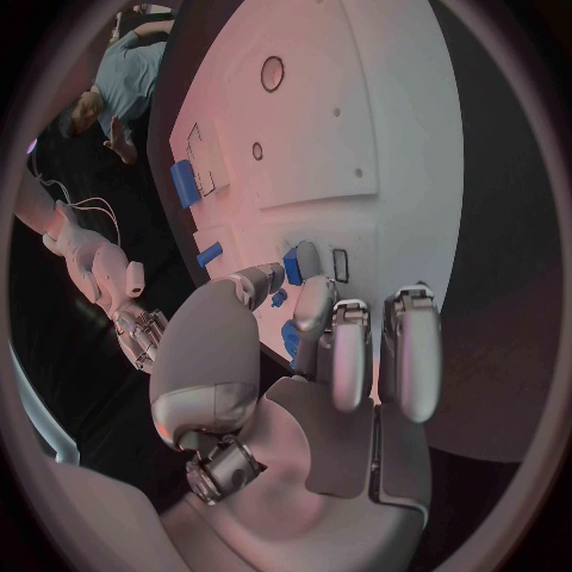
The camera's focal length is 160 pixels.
Looking at this photo, what's the depth of the board at (359, 132) (mm)? Roughly is fine. Number only.
=> 69
For this image, determine the depth of pixel (294, 184). (in mm) Roughly is fine. Number only.
=> 110
The board at (359, 132) from pixel (213, 216), distance (mm)? Roughly is fine. Number only.
=> 211
